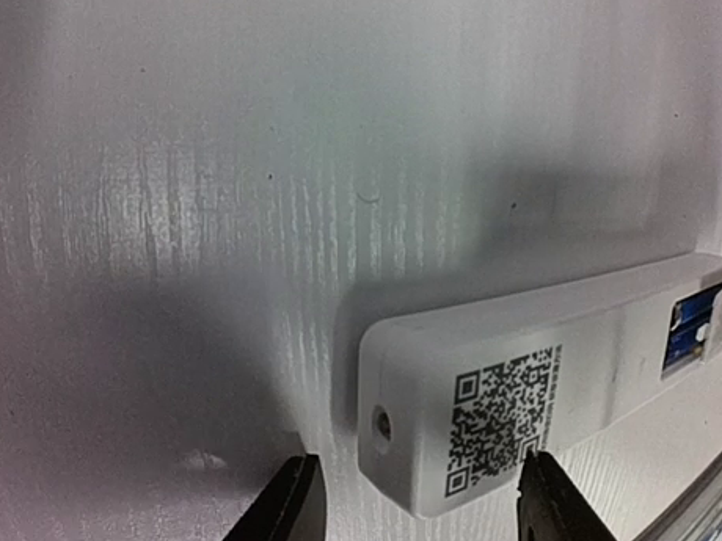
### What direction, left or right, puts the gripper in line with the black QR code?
Right.

